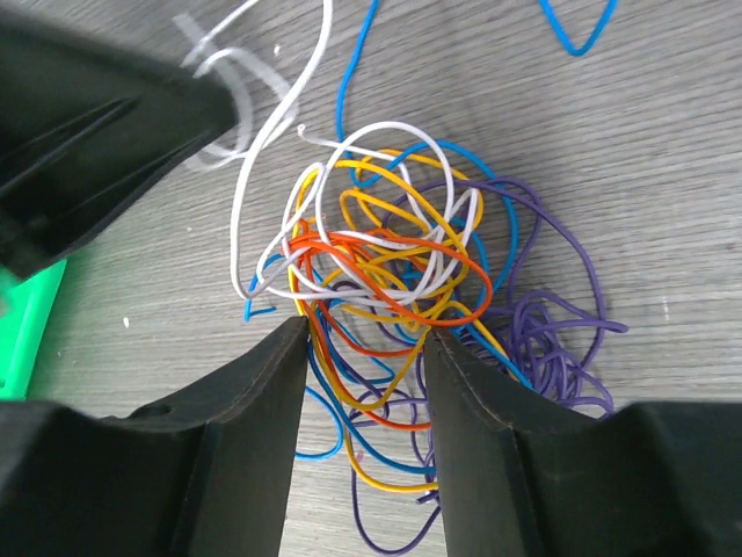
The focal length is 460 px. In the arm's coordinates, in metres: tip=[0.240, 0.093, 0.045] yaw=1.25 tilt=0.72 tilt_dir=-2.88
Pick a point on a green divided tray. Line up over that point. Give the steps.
Green divided tray: at (27, 302)
Where the gripper would land: (386, 315)
Error right in the picture ≈ -0.185 m
Error up in the picture ≈ -0.017 m, ignoring height (the point only appears above the landing spot because of the viewpoint)
Picture right, in the arm's axes = (cos(yaw), sin(yaw)) = (cos(1.25), sin(1.25)) = (0.315, 0.949)
Picture up, in the arm's axes = (-sin(yaw), cos(yaw)) = (-0.949, 0.315)
Move = error right * picture right + error up * picture up = -0.185 * (0.315, 0.949) + (-0.017) * (-0.949, 0.315) = (-0.042, -0.181) m
Goal = tip + move = (0.240, 0.093) + (-0.042, -0.181) = (0.198, -0.088) m
Length of the move = sqrt((-0.042)^2 + (-0.181)^2) = 0.186 m
Already lined up (within 0.02 m)? 0.186 >= 0.02, so no
